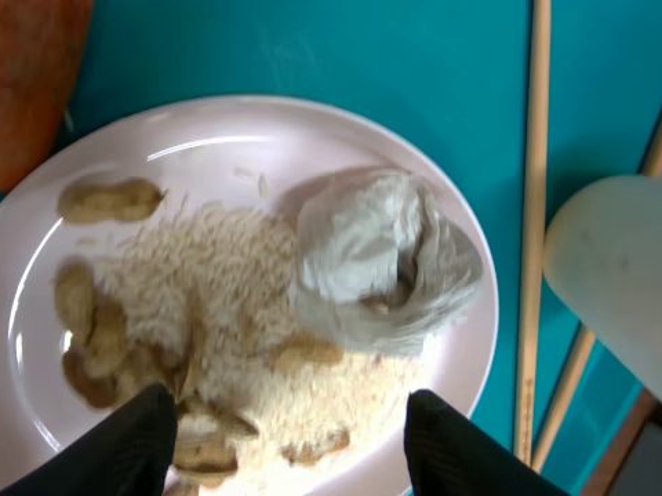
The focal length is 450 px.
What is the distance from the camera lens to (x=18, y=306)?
0.420 feet

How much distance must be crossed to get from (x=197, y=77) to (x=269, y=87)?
0.022m

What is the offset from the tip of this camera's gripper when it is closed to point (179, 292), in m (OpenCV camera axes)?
(-0.040, -0.019, 0.049)

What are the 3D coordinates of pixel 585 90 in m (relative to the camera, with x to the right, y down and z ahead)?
(0.094, -0.059, 0.175)

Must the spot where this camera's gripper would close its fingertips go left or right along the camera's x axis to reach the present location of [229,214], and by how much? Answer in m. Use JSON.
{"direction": "left", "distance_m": 0.024}

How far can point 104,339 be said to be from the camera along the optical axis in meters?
0.139

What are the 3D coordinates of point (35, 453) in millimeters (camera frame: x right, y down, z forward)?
(-101, 71, 143)

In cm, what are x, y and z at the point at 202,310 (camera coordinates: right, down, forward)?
(-4.3, 2.1, 14.6)

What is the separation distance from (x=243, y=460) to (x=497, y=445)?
13.1 cm

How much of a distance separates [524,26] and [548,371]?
6.15 inches

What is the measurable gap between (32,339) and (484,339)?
6.50 inches

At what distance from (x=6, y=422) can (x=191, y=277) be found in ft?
0.251

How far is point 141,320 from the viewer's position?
5.63 inches

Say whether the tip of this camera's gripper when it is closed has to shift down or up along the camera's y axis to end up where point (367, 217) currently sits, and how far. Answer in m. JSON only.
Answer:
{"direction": "up", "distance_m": 0.043}

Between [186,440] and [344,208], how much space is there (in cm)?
10.2

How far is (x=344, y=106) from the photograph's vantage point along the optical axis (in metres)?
0.149

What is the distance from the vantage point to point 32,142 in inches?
4.07

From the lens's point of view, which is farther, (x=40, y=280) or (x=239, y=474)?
(x=239, y=474)

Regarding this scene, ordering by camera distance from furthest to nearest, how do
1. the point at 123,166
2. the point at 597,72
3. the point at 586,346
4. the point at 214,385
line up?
the point at 586,346 → the point at 597,72 → the point at 214,385 → the point at 123,166

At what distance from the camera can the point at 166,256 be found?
5.51 inches

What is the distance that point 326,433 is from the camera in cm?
18.1

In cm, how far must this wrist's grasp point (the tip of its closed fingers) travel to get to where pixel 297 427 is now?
8.6

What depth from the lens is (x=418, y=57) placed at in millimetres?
151

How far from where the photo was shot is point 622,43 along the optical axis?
17.2 cm

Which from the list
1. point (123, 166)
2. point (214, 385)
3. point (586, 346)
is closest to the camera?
point (123, 166)

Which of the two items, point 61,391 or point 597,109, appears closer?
point 61,391

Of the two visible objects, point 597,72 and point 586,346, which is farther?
point 586,346
